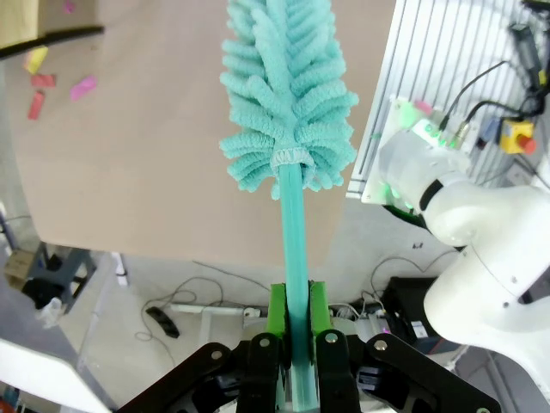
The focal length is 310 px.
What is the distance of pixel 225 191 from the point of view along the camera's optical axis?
0.49 m

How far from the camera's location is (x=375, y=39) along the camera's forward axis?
14.47 inches

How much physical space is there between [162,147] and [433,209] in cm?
41.9

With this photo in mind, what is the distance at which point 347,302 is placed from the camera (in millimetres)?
1972

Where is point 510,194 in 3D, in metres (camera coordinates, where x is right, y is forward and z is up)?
(0.300, 0.324, 0.022)

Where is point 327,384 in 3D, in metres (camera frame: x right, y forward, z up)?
(0.014, 0.078, -0.048)

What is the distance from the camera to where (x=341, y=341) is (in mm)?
96

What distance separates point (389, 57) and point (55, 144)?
0.61 metres

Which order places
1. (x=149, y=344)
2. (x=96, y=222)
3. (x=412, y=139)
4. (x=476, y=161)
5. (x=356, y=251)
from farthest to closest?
(x=149, y=344)
(x=356, y=251)
(x=476, y=161)
(x=412, y=139)
(x=96, y=222)

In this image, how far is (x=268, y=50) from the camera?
0.12 meters

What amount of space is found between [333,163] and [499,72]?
65.2 centimetres

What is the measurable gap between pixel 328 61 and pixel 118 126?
0.39 meters

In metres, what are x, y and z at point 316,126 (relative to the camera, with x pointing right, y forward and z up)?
(0.016, 0.127, 0.036)

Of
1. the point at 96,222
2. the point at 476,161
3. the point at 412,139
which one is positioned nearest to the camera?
the point at 96,222

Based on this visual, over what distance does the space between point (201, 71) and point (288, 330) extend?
0.37m

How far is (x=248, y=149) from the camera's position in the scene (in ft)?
0.43

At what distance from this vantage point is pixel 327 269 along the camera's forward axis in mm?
1790

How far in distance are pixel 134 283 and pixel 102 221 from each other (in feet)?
4.93

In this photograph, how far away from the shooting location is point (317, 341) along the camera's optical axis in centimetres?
9.9

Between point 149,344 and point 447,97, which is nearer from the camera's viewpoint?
point 447,97

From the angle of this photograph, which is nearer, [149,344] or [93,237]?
[93,237]

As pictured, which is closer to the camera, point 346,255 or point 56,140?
point 56,140

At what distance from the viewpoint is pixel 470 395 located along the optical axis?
0.06 metres
